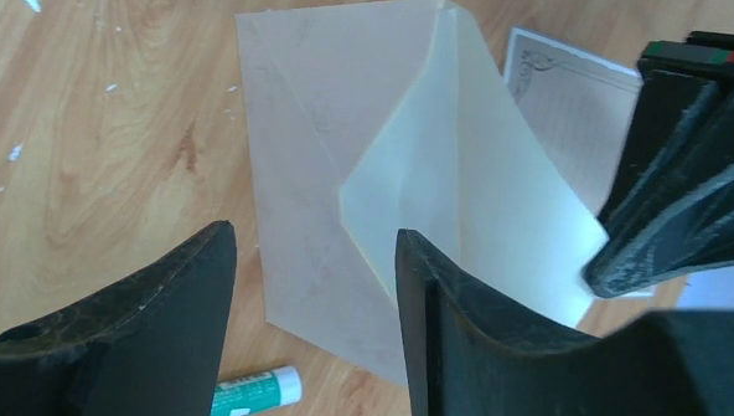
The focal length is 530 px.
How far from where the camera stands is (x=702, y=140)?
163 mm

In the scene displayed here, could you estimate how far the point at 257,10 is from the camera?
245mm

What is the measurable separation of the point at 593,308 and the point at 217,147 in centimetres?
36.0

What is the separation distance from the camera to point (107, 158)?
22.7 cm

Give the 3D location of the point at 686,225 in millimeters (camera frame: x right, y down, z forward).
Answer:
(97, 5, 167)

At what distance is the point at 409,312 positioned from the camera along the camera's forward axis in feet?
0.375

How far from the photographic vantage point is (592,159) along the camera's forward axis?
1.354ft

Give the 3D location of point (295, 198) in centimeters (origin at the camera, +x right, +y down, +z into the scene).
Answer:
(-3.3, -0.5, 24.3)

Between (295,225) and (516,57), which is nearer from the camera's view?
(295,225)

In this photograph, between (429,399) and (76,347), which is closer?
(76,347)

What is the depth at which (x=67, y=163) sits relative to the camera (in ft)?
0.720

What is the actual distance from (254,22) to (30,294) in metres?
0.157

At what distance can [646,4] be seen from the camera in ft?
1.314

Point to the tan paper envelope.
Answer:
(304,178)

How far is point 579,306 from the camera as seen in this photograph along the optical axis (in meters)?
0.167

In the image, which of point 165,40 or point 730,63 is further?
point 165,40

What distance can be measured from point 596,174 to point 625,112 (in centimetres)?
5.4
